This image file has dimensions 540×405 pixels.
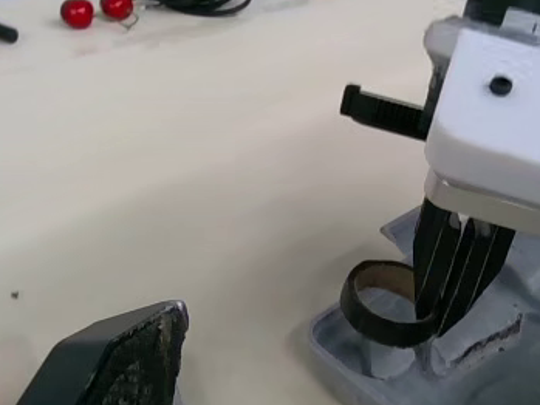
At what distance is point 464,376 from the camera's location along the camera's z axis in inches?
9.60

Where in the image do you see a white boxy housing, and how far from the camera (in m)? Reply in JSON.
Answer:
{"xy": [523, 142], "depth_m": 0.130}

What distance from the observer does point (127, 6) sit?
63.4cm

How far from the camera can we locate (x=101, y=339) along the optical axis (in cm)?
7.7

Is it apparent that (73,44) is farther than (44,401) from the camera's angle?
Yes

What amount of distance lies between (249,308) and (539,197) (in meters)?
0.178

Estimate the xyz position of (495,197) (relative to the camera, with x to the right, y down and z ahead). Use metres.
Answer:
(0.053, -0.001, 0.139)

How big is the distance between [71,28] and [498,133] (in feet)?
1.777

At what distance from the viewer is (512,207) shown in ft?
0.461

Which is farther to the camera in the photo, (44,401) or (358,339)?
(358,339)

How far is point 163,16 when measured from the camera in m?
0.639

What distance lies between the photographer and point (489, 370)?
24.7 cm

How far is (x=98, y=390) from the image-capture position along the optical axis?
6.8 cm

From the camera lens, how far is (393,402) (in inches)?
9.16

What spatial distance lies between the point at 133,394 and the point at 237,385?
0.179 m

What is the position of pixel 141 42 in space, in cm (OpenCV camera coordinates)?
(-11.2, -14.1, 57.6)

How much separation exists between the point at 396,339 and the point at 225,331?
0.277ft

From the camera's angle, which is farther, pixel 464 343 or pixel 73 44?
pixel 73 44
